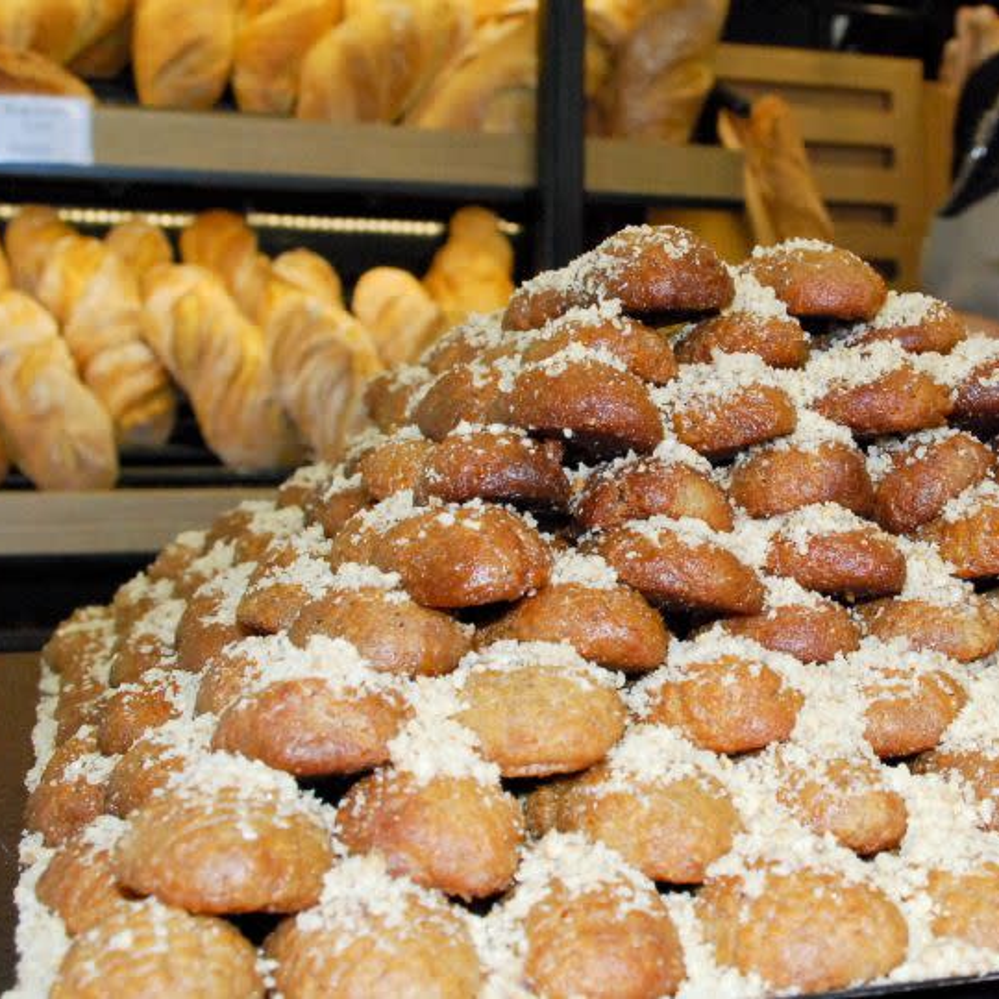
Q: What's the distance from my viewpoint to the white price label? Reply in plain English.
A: Maybe 2.50 m.
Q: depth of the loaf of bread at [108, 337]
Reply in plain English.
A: Approximately 2.70 m.
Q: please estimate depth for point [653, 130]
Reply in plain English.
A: It's about 2.80 m away.
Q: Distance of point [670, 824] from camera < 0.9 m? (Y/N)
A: N
